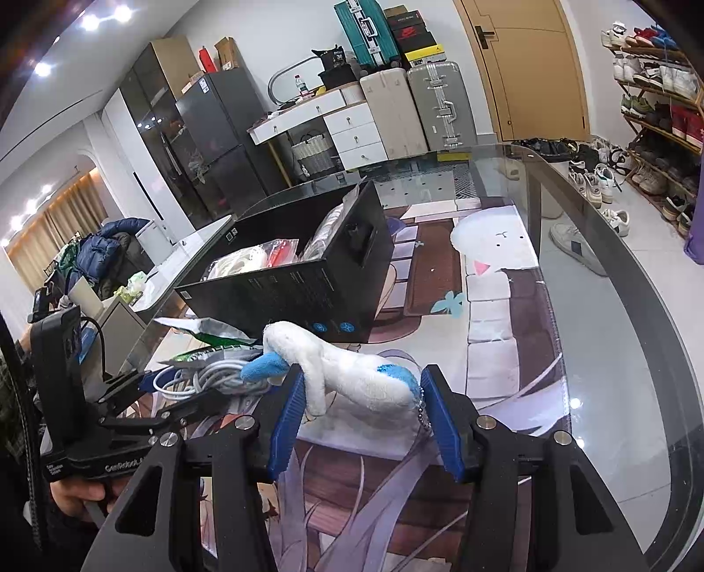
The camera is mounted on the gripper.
viewer distance to point 353,204 = 186 mm.
3D dist point 434,218 to point 510,268 = 119 mm.
proximity winner point 510,268 vs point 526,377 = Point 526,377.
depth to point 483,365 = 149 mm.
lens-to-point 434,218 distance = 286 mm.
point 161,213 or point 228,398 in front = Point 228,398.
point 353,204 / point 161,213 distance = 3672 mm.
